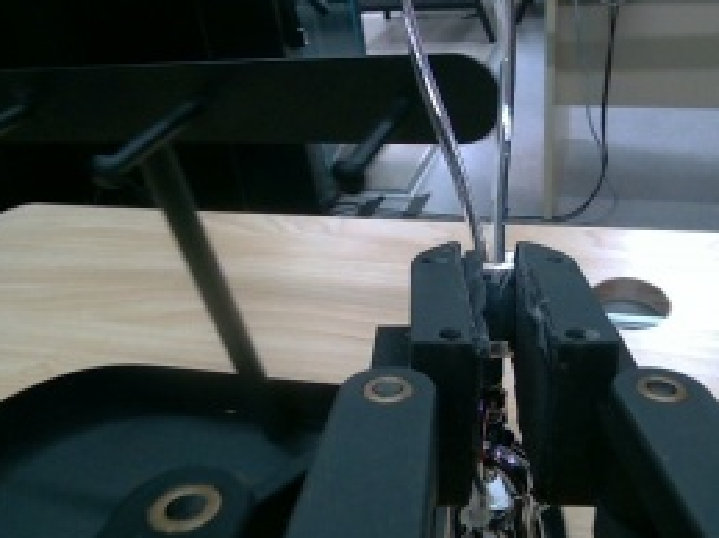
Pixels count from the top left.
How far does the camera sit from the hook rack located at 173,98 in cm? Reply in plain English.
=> Its depth is about 17.8 centimeters.
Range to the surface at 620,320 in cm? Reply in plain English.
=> Roughly 33.8 centimeters from the viewpoint.
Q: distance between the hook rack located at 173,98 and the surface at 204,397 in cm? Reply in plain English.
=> About 18.7 centimeters apart.
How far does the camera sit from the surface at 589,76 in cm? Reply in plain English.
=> 132.9 centimeters or so.
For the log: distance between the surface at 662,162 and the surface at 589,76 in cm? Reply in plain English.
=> Just about 56.8 centimeters.
